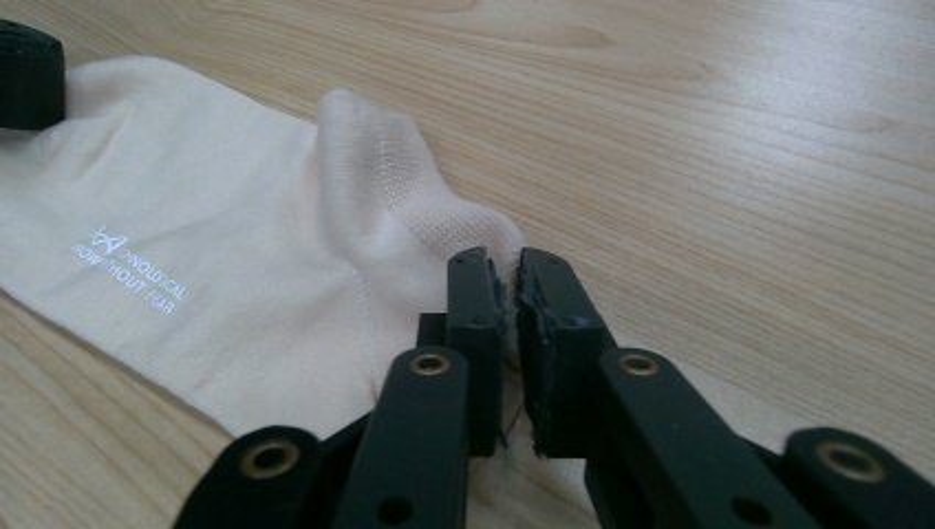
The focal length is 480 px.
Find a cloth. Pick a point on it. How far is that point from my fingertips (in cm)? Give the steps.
Where the fingertips would meet: pixel (504, 292), depth ≈ 11.2 cm
Cloth: pixel (232, 236), depth ≈ 12.9 cm
Ahead = object depth − fingertip depth = 12.9 − 11.2 = 1.7 cm
Right of the fingertips ≈ -7.2 cm
Down from the fingertips ≈ -1.4 cm
Total distance = √(ahead² + right² + down²) = √(1.7² + (-7.2)² + (-1.4)²) = 7.5 cm
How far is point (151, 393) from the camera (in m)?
0.11
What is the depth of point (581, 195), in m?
0.13
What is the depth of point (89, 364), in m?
0.12
